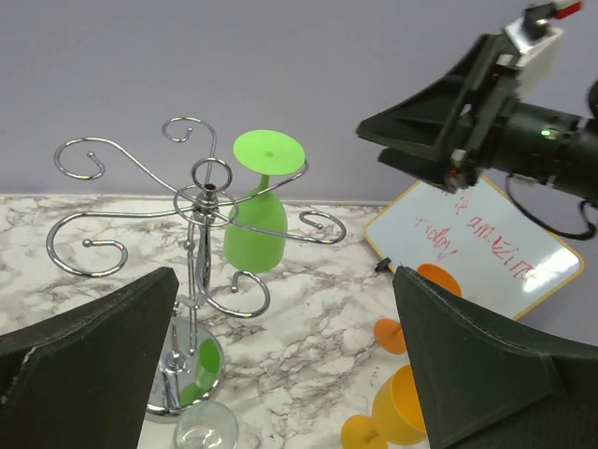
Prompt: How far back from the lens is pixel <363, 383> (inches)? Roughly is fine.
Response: 24 inches

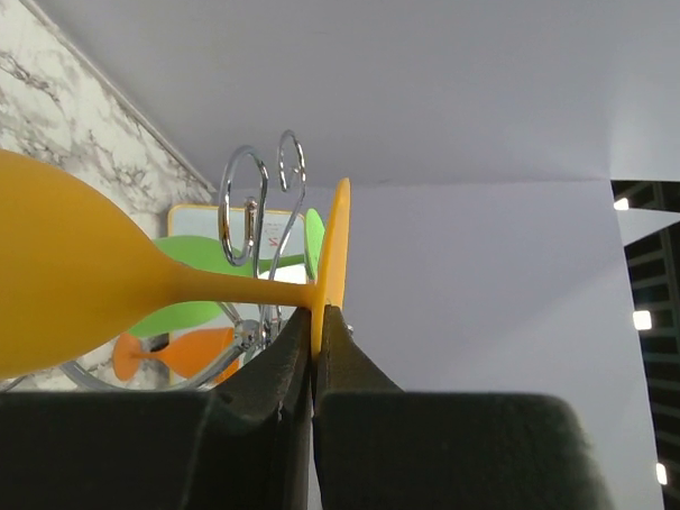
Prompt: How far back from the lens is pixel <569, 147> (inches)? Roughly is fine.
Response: 33 inches

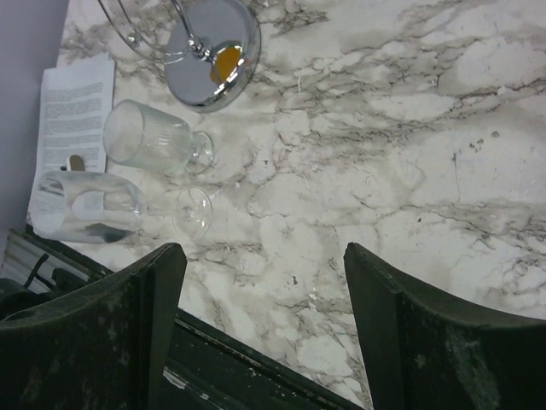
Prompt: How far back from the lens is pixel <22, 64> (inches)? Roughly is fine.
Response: 25 inches

